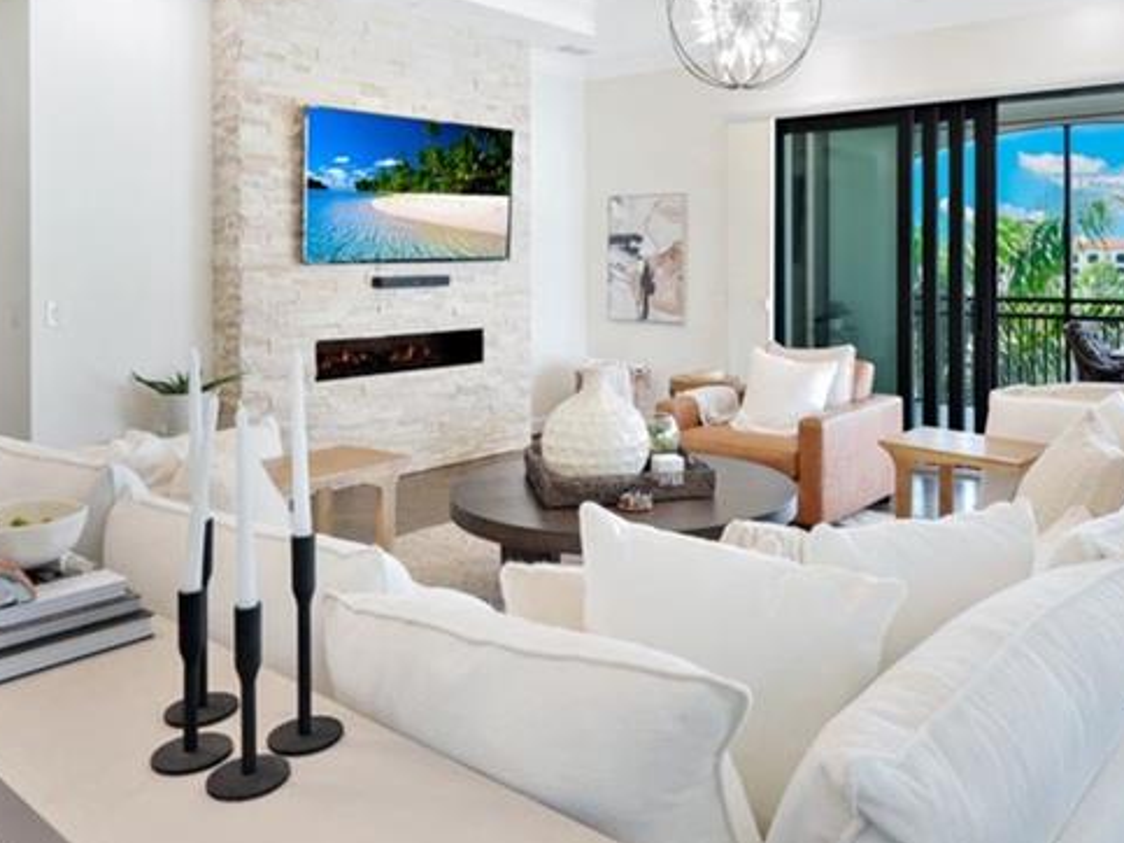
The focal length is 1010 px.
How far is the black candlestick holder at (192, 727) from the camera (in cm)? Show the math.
Edges: (201, 593), (170, 777)
Physical size: about 20.9 cm
Apparent size = sqrt((201 - 170)^2 + (777 - 593)^2) = 187 px
Distance = focal length * physical size / apparent size = 1010 * 20.9 / 187 = 112.9 cm
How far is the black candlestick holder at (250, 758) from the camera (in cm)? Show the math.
Edges: (258, 601), (226, 803)
Physical size: about 21.4 cm
Apparent size = sqrt((258 - 226)^2 + (803 - 601)^2) = 205 px
Distance = focal length * physical size / apparent size = 1010 * 21.4 / 205 = 105.4 cm
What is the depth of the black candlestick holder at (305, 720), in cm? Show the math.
Edges: (305, 534), (305, 757)
Physical size: about 24.9 cm
Apparent size = 757 - 534 = 223 px
Distance = focal length * physical size / apparent size = 1010 * 24.9 / 223 = 112.8 cm
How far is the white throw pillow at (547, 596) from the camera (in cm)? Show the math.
Edges: (499, 596), (585, 596)
Physical size: about 13.7 cm
Apparent size = 585 - 499 = 86 px
Distance = focal length * physical size / apparent size = 1010 * 13.7 / 86 = 160.9 cm
